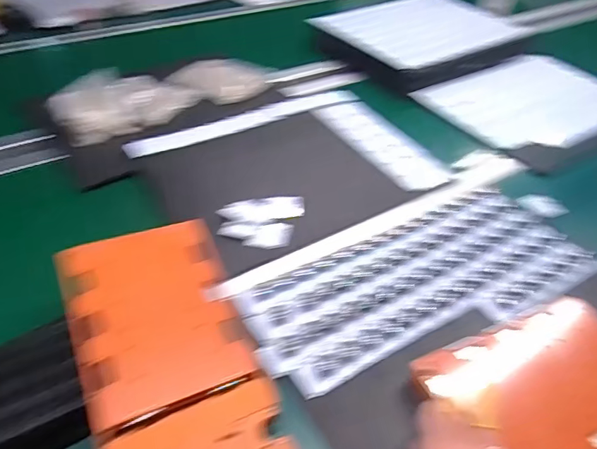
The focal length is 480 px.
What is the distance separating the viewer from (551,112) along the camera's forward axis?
1231 mm

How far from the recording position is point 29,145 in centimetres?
85.1

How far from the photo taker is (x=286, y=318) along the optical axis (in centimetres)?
59.7

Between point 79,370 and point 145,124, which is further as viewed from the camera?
point 145,124

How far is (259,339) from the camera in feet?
1.870

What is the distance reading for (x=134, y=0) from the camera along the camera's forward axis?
1.375 m

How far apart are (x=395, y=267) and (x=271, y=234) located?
0.621ft

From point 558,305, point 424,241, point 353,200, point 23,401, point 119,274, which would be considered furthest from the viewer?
point 353,200

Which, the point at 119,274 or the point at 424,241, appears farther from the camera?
the point at 424,241

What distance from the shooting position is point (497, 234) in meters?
0.735

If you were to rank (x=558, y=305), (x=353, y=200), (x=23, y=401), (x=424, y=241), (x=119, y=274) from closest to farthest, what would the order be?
(x=23, y=401), (x=119, y=274), (x=558, y=305), (x=424, y=241), (x=353, y=200)

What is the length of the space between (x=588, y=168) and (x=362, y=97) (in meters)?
0.478

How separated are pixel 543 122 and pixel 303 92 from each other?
67.6cm

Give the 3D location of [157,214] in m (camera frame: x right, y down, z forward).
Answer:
(-0.251, -0.018, 0.854)

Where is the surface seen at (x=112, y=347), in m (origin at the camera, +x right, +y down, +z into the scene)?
(-0.196, 0.129, 0.507)

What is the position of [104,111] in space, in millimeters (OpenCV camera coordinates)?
(-364, -212, 900)

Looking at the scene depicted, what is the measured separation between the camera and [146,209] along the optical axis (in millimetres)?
852

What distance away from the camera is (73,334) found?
51.1cm

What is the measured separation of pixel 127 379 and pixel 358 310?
0.941ft

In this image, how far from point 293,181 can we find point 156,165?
244mm

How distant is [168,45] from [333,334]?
1.022 metres

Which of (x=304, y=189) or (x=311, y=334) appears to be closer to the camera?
(x=311, y=334)

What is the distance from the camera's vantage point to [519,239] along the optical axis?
73.2 cm
